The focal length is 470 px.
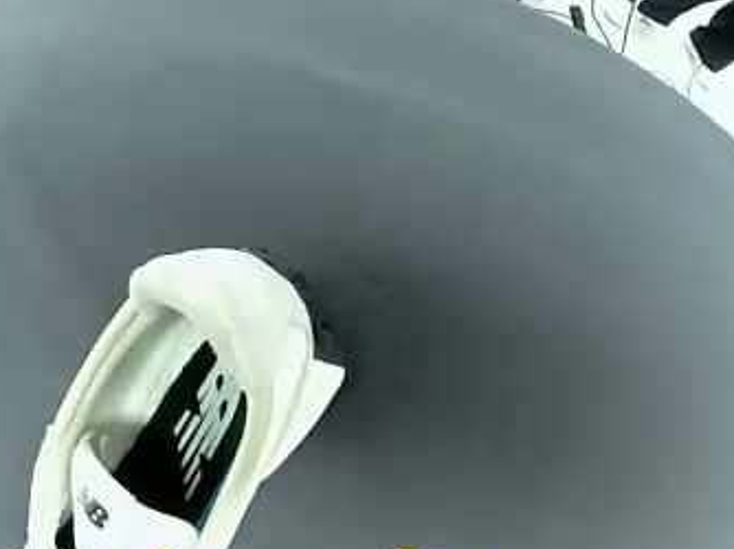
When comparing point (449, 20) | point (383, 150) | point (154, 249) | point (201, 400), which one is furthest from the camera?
point (449, 20)

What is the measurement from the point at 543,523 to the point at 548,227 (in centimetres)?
16.6

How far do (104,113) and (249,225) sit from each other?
0.425ft

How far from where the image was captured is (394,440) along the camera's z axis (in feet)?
0.727

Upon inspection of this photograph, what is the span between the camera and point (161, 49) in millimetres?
264

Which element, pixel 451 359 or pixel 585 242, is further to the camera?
pixel 585 242

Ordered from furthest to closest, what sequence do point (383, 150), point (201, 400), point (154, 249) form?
point (383, 150), point (154, 249), point (201, 400)

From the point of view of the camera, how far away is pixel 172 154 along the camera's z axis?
246mm

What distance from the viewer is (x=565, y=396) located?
0.236m

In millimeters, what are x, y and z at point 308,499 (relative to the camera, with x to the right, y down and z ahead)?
(-27, 112, 211)

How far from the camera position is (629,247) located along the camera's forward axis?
0.856 ft

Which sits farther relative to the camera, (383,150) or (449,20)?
(449,20)

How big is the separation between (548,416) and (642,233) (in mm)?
137

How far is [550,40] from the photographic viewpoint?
0.293m

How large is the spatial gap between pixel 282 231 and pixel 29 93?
22.2 cm

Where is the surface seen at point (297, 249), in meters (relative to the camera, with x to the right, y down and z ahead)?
(-0.035, -0.013, 0.239)

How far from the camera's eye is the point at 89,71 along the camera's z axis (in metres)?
0.258

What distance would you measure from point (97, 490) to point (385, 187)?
200mm

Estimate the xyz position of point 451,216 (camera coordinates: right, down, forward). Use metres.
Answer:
(0.046, -0.033, 0.251)

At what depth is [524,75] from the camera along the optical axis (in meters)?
0.281

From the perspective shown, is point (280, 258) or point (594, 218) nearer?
point (280, 258)

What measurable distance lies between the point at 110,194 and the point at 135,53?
0.109 m

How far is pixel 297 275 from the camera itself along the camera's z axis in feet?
0.760
